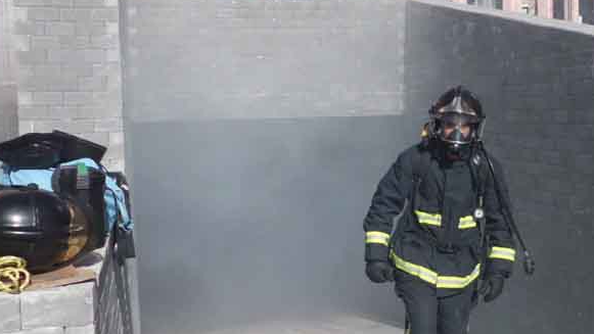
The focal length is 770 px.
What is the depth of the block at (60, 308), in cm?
206.9
